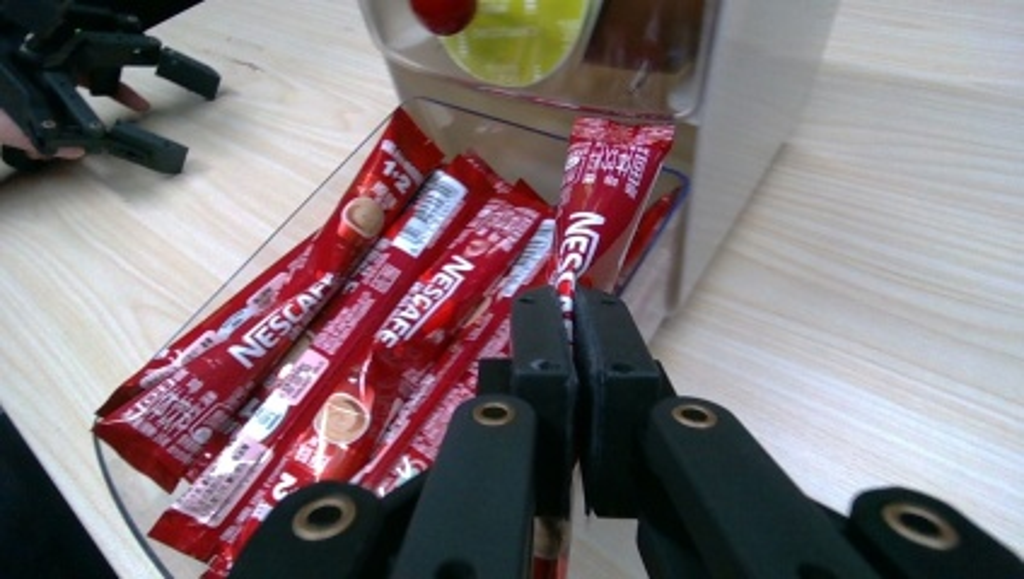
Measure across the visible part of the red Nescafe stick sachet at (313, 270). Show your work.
True size ≈ 14.6 cm
Endpoints: (128, 461), (434, 146)
Apparent size = √((434 − 128)² + (461 − 146)²) = 439 px
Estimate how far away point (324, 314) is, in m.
0.173
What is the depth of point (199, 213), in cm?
31.7
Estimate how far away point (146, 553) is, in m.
0.190
